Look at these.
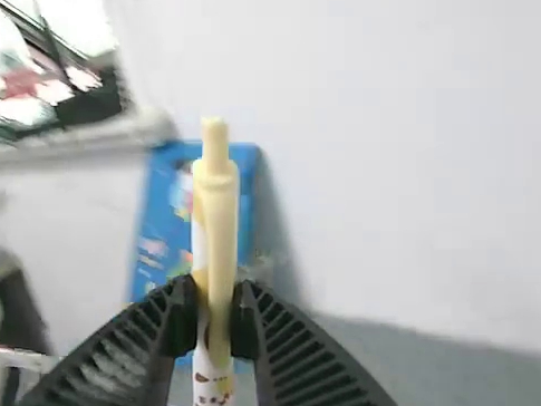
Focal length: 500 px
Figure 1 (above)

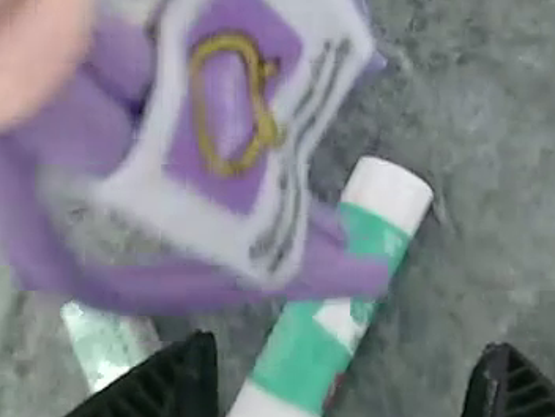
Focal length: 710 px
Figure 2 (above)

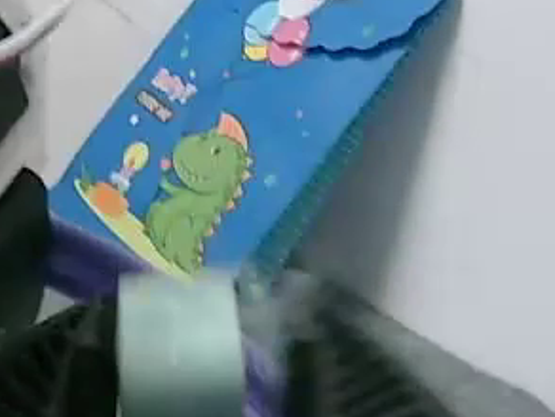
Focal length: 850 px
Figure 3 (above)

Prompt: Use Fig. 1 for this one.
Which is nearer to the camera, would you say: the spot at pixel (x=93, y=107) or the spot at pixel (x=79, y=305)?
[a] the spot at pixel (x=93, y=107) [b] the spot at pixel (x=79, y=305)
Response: [a] the spot at pixel (x=93, y=107)

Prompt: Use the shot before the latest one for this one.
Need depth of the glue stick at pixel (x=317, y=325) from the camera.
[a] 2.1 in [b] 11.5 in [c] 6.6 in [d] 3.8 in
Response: [c] 6.6 in

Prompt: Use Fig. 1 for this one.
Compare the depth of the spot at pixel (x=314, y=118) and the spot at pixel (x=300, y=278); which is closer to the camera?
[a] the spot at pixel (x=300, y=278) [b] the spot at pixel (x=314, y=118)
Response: [b] the spot at pixel (x=314, y=118)

